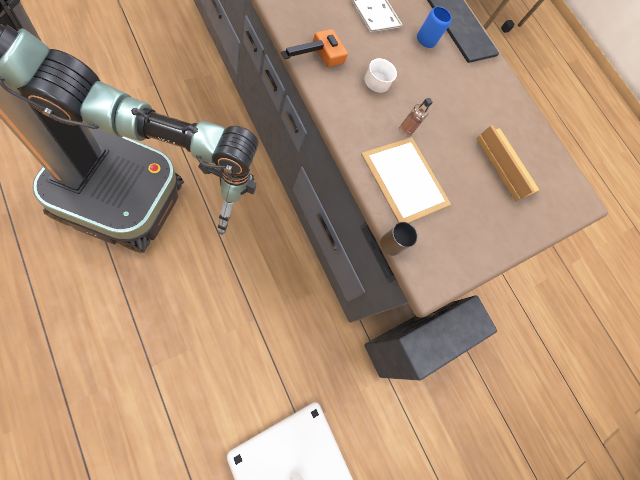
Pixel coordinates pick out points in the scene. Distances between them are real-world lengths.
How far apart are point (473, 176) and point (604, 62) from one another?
292.6cm

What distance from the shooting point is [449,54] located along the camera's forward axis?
1477 millimetres

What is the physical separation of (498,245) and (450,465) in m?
1.17

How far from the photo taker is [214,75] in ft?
6.88

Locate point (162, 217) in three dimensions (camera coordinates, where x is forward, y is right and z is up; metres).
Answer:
(1.649, -0.725, 0.104)

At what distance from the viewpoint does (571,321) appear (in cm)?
217.1

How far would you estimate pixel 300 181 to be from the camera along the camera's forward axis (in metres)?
1.69

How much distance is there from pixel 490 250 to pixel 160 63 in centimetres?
198.3

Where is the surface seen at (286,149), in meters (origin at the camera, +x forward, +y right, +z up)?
(1.727, -0.161, 0.436)

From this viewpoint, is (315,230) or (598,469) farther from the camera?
(598,469)

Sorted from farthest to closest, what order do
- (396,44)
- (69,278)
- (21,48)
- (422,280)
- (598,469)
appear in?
(598,469) > (69,278) > (396,44) > (422,280) > (21,48)

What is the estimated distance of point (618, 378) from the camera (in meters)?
2.12

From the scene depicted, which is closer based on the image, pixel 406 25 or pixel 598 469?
pixel 406 25

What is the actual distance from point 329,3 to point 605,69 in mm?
3029

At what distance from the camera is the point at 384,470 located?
1635 mm

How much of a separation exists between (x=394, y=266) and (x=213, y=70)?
1699 millimetres

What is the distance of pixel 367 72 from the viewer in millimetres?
1279

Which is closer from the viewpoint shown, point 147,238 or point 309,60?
point 309,60

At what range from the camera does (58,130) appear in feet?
3.93

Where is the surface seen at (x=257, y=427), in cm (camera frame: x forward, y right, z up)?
(156.1, -27.2, -81.7)

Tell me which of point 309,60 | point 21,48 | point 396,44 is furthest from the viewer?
point 396,44

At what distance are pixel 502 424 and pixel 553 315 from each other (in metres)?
0.74

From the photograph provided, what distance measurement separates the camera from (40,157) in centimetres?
124.6
